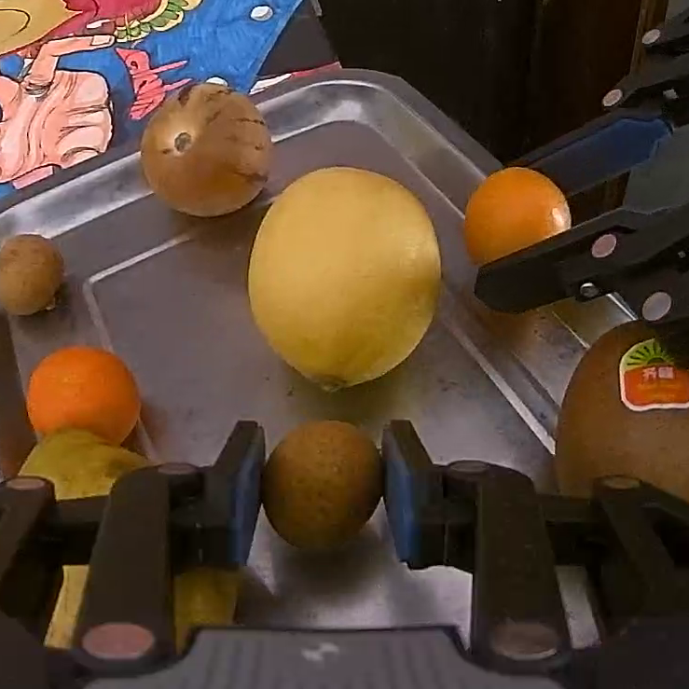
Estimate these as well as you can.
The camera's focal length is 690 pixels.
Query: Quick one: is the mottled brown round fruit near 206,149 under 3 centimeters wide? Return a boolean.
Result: false
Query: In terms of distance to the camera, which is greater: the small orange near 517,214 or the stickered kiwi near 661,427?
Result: the small orange
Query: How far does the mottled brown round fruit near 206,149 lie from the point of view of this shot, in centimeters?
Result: about 23.4 centimeters
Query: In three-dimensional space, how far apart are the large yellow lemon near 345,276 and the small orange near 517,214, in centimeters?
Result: about 5.4 centimeters
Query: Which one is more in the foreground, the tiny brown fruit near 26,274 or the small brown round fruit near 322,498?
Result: the small brown round fruit
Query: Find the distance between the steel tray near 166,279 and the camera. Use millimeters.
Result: about 241 millimeters
